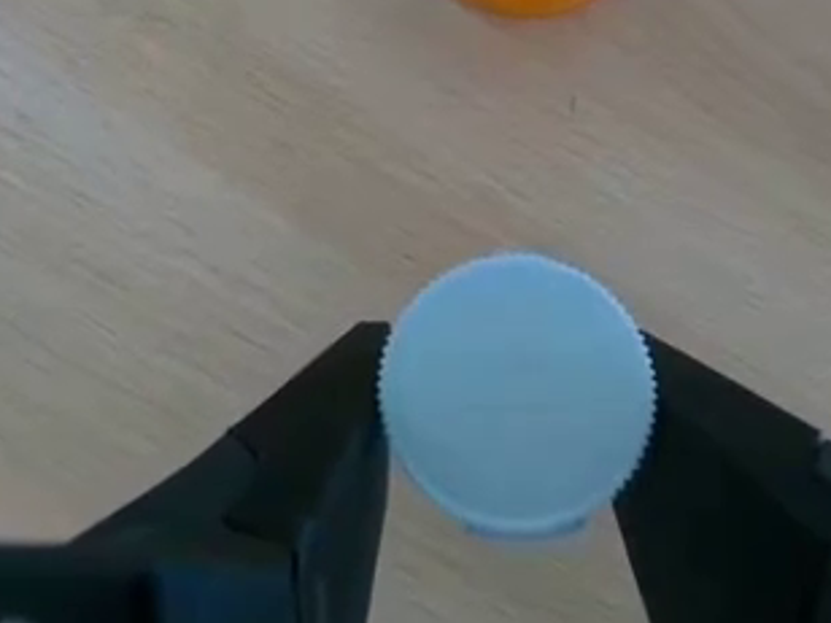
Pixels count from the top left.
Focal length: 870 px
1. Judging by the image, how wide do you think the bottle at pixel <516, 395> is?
~2.7 cm.
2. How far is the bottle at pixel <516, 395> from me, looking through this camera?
~8.4 cm.
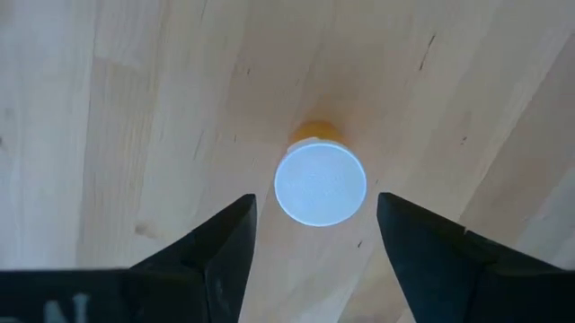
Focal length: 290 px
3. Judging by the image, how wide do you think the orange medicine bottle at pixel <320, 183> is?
~4.5 cm.
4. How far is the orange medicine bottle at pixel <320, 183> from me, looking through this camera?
~14.2 cm.
